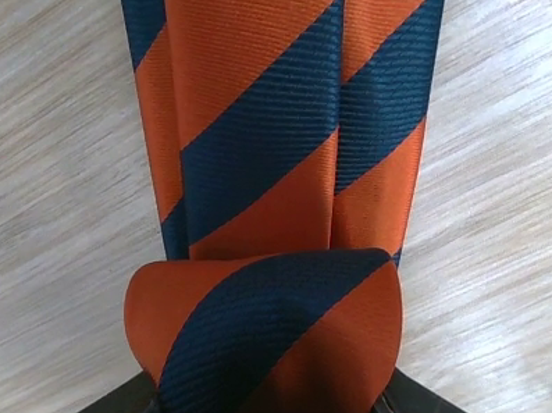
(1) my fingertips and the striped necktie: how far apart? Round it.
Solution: Around 8 cm to the striped necktie.
